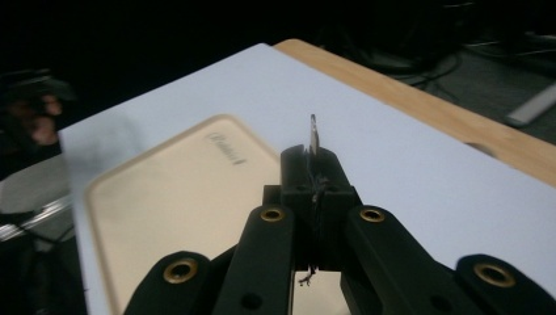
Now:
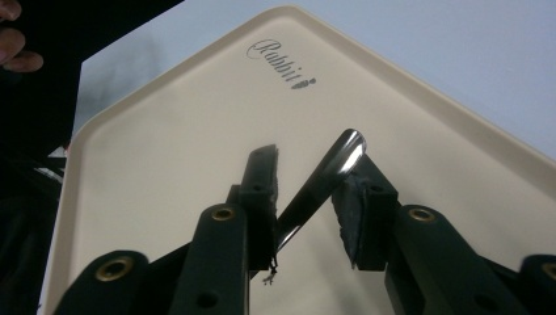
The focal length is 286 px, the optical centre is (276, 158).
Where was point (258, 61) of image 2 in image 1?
[211, 145]
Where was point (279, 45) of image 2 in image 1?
[224, 137]
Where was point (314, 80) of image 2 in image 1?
[245, 160]
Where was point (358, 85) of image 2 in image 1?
[266, 164]
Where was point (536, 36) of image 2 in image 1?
[335, 147]
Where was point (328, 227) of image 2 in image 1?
hidden
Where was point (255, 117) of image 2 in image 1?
[213, 179]
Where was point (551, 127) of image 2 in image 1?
hidden
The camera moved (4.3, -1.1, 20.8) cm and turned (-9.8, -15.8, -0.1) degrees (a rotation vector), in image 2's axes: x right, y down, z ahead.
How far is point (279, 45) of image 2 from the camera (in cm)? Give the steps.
In image 1: (224, 137)
Lens distortion: small
Without the rotation = (224, 137) rotated by (9.8, 15.8, 0.1) degrees = (303, 87)
Parallax in y = 87 - 45 = 42 px
Pixels from centre = 87 - 158 = -71 px
Depth = (focal length * move down - pixels from centre * move ahead) / parallax = (286 * (-1.1) - (-71) * 20.8) / 42 = (-314.6 - (-1476.8)) / 42 = 1162.2 / 42 = 27.7 cm
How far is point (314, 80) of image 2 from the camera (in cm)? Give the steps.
In image 1: (245, 160)
Lens distortion: small
Without the rotation = (245, 160) rotated by (9.8, 15.8, 0.1) degrees = (325, 110)
Parallax in y = 110 - 80 = 30 px
Pixels from centre = 110 - 158 = -48 px
Depth = (focal length * move down - pixels from centre * move ahead) / parallax = (286 * (-1.1) - (-48) * 20.8) / 30 = (-314.6 - (-998.4)) / 30 = 683.8 / 30 = 22.8 cm
